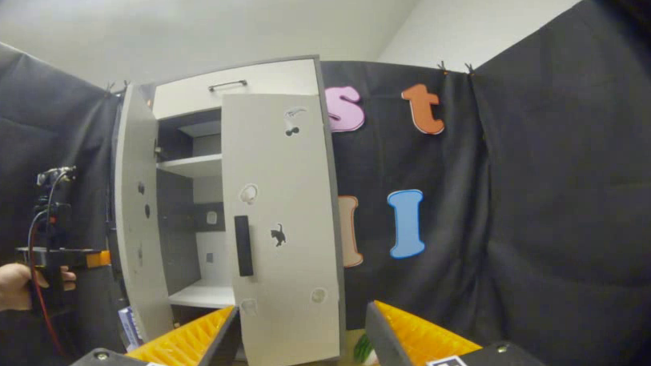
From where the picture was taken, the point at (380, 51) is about 2.56 m away.
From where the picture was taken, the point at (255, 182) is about 0.60 m away.
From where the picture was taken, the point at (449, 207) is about 1.06 m away.
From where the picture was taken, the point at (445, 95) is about 1.16 m away.
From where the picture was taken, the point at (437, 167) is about 1.10 m away.
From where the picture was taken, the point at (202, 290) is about 0.72 m away.
